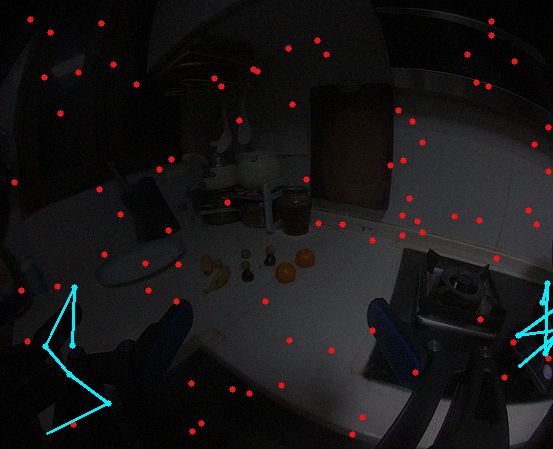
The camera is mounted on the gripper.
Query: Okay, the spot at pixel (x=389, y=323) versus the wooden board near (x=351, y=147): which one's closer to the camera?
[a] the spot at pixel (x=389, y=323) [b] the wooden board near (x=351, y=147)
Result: a
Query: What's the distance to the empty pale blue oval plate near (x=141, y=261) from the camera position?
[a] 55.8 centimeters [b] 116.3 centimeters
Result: a
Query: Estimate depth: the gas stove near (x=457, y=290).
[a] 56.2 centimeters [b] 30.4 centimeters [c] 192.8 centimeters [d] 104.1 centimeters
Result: b
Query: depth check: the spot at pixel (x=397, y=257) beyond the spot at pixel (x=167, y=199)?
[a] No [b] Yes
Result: a
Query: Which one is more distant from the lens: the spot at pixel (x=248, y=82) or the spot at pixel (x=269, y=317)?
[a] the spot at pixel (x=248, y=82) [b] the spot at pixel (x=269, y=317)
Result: a
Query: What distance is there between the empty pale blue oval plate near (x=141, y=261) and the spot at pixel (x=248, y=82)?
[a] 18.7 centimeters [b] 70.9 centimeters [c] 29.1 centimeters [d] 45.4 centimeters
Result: b
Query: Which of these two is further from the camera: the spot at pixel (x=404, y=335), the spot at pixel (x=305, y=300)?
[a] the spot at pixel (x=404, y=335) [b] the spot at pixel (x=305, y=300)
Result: b
